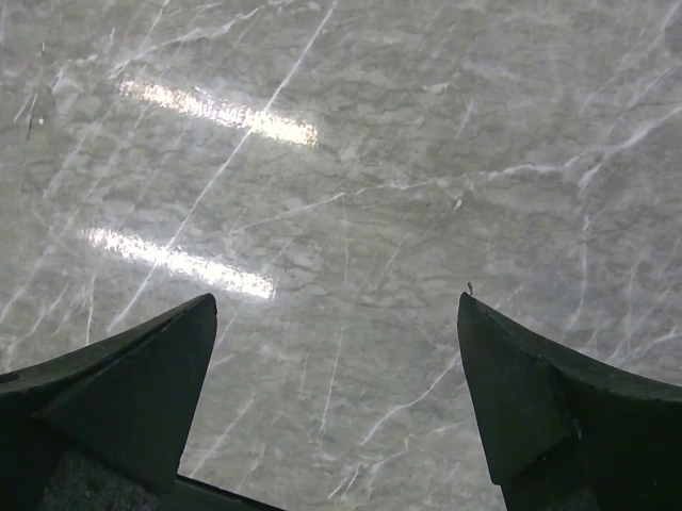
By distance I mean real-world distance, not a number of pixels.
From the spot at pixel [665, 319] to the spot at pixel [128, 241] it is 409 mm.
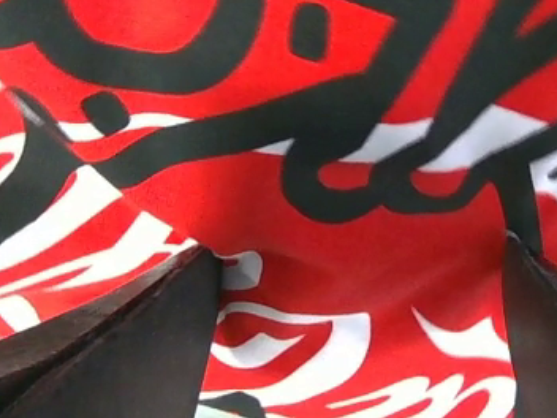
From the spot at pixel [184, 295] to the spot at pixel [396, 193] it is 47 mm.
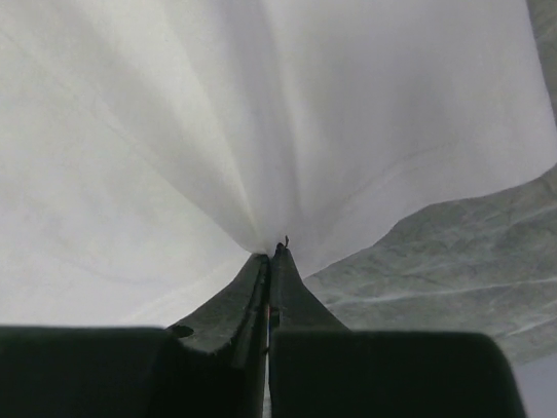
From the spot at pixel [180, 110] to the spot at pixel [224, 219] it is 48 mm.
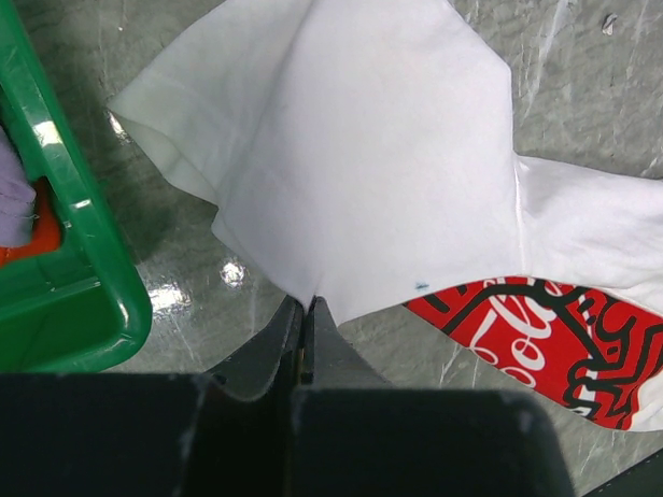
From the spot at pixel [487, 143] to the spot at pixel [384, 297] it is 86 mm.
